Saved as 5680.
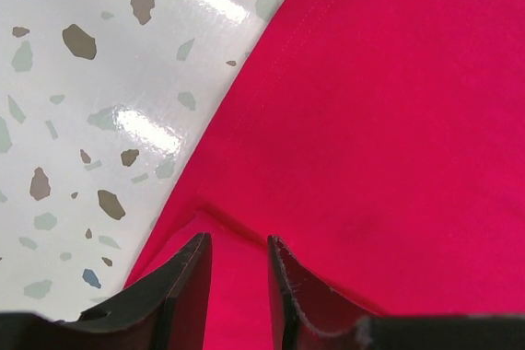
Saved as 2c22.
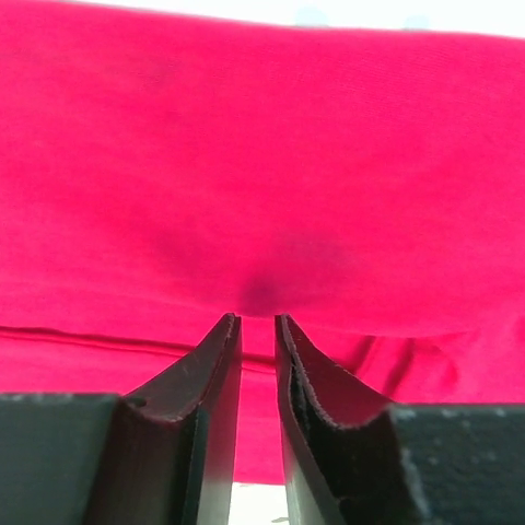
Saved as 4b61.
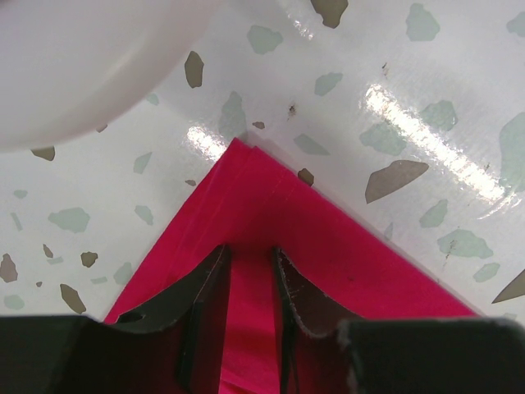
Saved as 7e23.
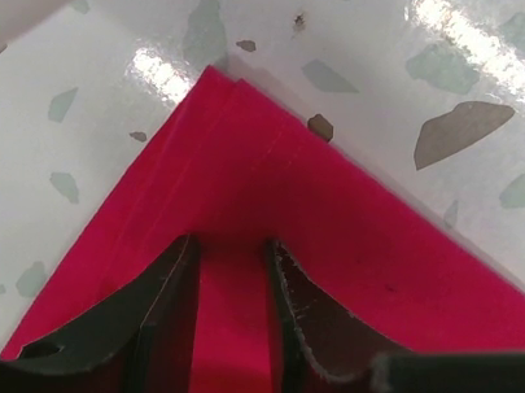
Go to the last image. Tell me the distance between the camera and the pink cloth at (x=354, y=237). about 5.6 inches
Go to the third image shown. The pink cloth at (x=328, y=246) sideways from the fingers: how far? 1.4 inches to the right
